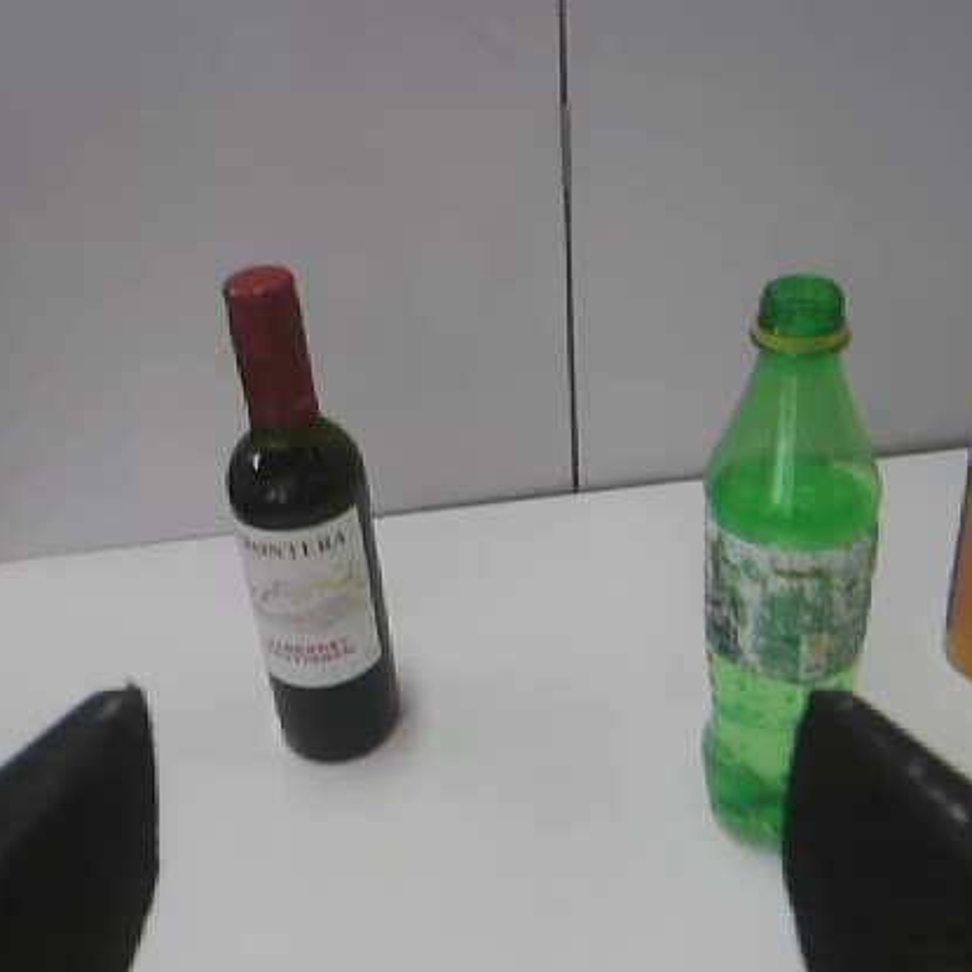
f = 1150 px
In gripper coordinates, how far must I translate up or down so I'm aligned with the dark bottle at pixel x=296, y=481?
10.1cm down
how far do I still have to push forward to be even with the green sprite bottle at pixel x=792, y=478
27.3cm
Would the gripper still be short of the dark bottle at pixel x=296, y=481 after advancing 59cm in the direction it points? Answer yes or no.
no
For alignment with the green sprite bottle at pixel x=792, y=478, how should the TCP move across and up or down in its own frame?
11.6cm to the right, 7.0cm down
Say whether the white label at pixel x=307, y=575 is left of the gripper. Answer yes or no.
yes
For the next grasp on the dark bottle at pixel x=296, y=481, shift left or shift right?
left
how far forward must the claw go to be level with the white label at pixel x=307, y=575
34.9cm
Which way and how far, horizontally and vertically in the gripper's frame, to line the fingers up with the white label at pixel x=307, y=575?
6.5cm to the left, 14.4cm down
